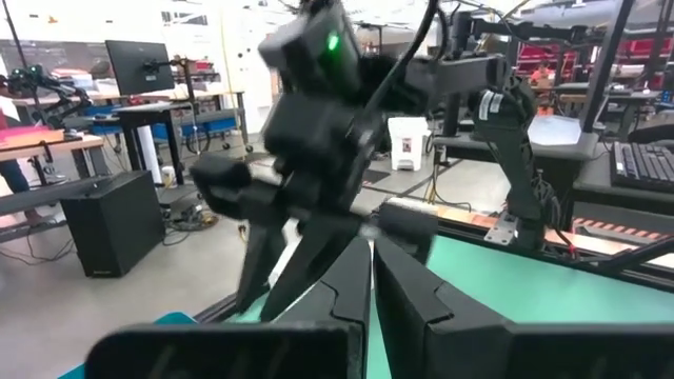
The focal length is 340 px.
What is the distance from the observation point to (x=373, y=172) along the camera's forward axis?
4216mm

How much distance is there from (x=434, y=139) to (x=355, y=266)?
1206mm

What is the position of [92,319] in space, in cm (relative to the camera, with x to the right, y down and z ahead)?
(-138.4, 70.8, 188.4)

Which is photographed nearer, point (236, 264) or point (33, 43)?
point (236, 264)

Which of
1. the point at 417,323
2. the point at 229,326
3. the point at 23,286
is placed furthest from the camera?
the point at 23,286

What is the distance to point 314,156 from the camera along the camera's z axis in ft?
0.711

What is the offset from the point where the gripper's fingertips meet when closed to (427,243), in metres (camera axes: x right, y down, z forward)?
(0.046, 0.014, 0.111)

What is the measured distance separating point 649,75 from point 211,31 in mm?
5280

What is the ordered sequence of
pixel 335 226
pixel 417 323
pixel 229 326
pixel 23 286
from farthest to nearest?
pixel 23 286
pixel 335 226
pixel 417 323
pixel 229 326

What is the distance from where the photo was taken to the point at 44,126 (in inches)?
102.35

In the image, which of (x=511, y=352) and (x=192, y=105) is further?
(x=192, y=105)

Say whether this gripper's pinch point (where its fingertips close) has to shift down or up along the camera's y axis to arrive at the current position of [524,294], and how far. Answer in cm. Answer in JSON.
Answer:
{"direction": "down", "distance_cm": 16.1}

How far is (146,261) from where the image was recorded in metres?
2.456

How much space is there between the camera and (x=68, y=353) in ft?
5.434

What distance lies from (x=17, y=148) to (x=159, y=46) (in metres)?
1.500

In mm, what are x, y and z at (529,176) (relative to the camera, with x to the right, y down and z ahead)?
(333, -29, 597)

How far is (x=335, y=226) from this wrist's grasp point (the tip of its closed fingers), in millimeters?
123

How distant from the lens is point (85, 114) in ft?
10.431

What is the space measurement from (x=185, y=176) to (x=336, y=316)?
4.024 m

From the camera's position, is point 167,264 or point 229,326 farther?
point 167,264

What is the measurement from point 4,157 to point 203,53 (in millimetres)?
3450

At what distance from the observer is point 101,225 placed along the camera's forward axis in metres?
2.123

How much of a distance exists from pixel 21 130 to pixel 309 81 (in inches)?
128.57

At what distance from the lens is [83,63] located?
4.027 metres

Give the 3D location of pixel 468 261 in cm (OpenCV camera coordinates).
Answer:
(26.6, 14.3, 70.6)

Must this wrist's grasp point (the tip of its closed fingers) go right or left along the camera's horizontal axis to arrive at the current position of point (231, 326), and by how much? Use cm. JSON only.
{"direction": "left", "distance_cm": 2.1}

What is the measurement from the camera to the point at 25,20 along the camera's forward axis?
3636mm
